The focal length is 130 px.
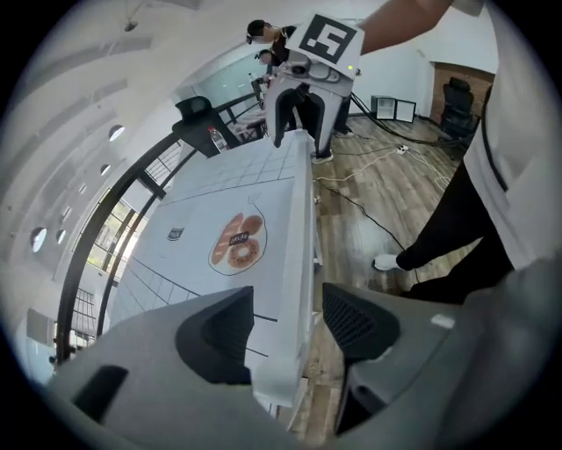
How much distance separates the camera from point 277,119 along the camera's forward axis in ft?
0.58

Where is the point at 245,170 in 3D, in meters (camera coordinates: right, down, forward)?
(-0.137, -0.189, 0.438)

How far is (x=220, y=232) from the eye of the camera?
295 mm

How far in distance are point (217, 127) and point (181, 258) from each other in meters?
1.17

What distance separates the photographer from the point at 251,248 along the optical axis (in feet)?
0.80

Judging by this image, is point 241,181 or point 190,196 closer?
point 241,181

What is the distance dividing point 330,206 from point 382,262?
2.116 ft

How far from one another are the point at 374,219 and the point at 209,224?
1.15 meters

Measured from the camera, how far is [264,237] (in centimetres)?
24.9

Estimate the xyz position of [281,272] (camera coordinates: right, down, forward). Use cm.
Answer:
(-0.5, 7.6, 20.2)

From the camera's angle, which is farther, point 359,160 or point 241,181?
point 359,160

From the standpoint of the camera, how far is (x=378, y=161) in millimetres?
1332

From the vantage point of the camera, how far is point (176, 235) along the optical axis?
1.154 feet

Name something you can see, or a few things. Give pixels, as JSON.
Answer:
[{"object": "rail", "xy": [299, 229]}]

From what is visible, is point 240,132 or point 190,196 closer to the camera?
point 190,196

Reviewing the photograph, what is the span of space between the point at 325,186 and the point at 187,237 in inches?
51.38

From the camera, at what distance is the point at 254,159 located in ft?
1.54

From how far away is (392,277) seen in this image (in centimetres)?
70.8
